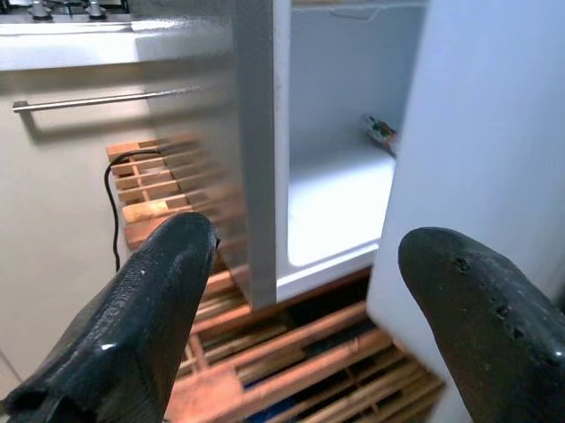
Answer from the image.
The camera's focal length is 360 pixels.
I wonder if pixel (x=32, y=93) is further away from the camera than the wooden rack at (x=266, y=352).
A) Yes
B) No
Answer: A
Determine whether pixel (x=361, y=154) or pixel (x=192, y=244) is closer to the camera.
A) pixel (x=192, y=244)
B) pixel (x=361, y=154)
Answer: A
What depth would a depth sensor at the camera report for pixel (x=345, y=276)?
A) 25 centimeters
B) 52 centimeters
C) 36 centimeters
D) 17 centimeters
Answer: C
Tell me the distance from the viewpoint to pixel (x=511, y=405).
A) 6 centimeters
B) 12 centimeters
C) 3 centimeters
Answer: A
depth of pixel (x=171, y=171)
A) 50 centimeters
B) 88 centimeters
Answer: A
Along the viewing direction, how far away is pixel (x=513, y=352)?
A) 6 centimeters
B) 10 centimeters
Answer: A
